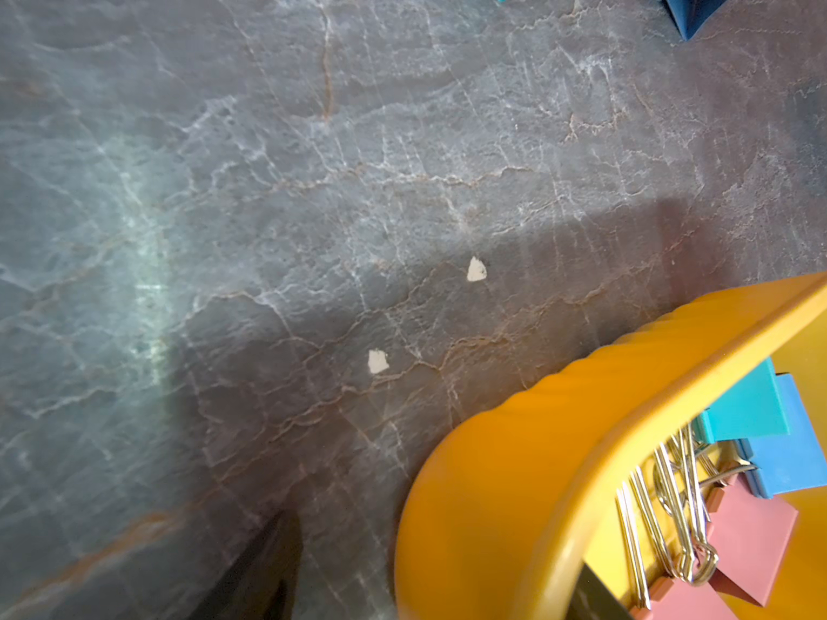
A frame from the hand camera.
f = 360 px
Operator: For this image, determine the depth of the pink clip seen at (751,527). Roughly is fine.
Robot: 17 centimeters
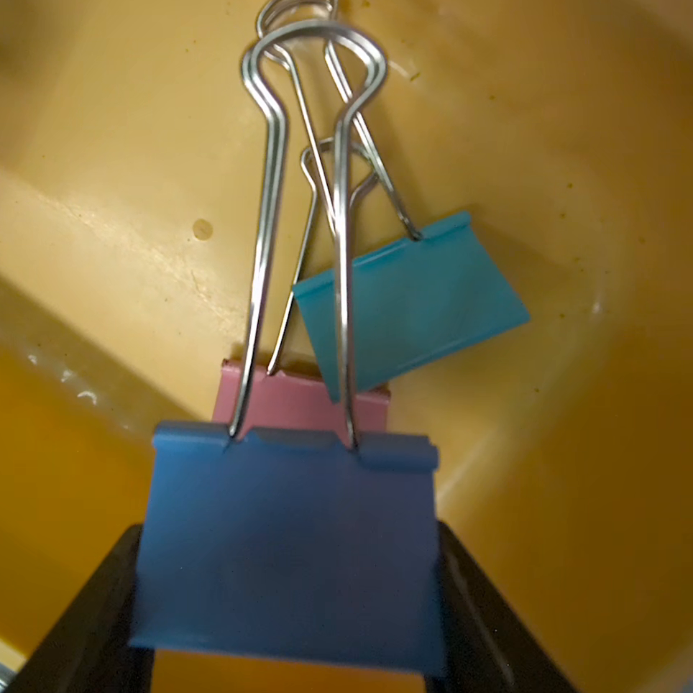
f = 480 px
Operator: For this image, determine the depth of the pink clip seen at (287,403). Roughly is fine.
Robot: 15 centimeters
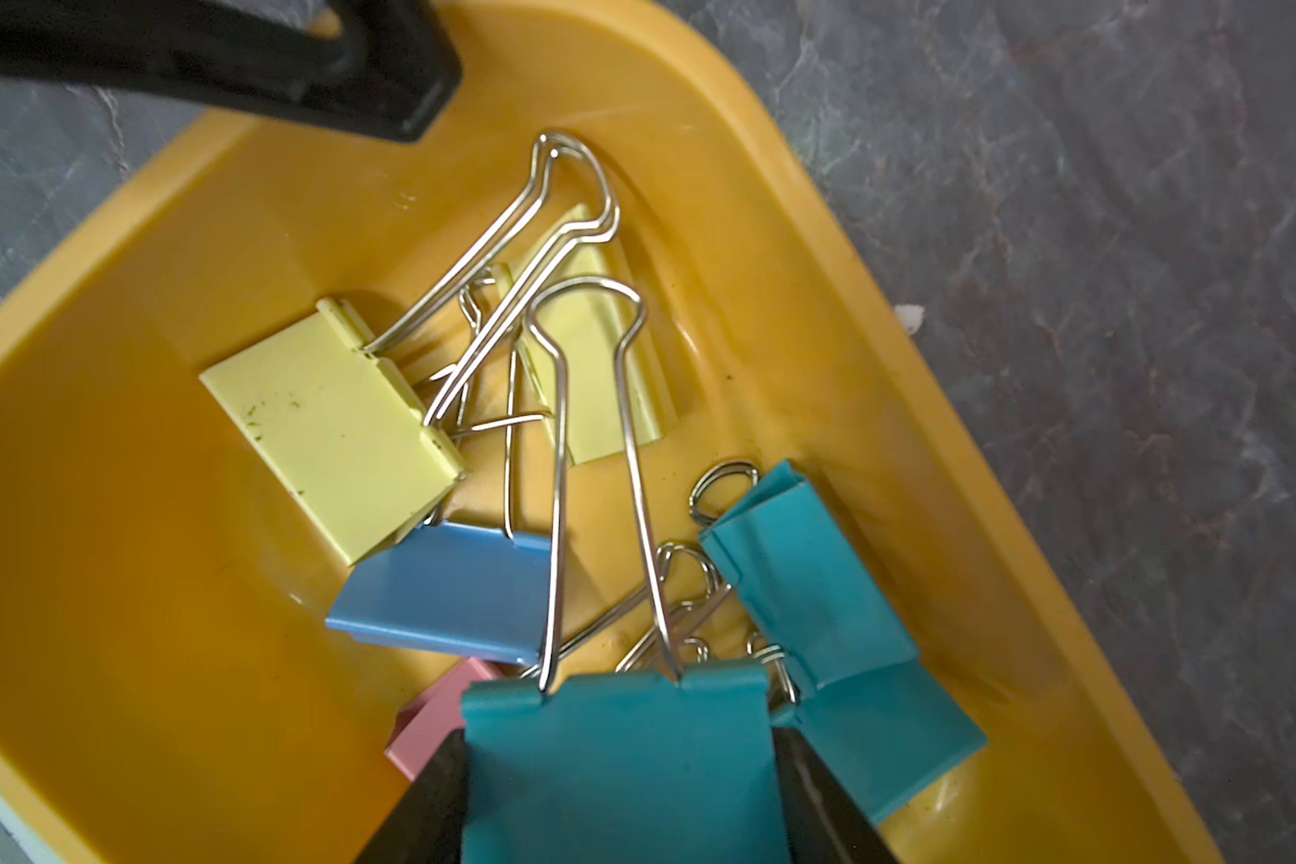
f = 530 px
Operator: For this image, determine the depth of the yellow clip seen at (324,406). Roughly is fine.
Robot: 13 centimeters
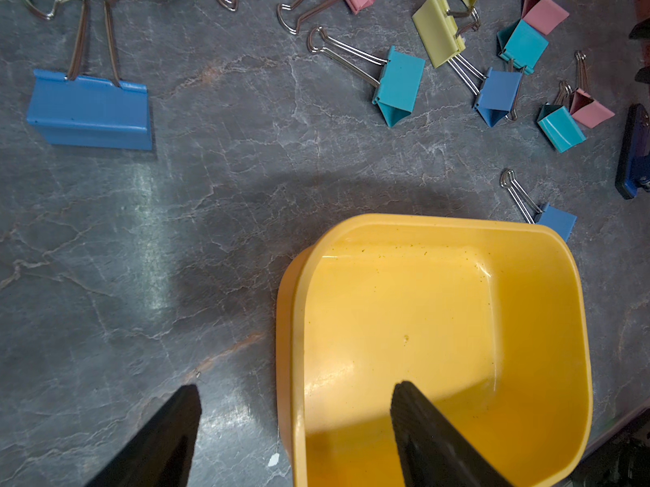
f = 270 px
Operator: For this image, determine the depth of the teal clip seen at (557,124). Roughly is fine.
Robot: 31 centimeters
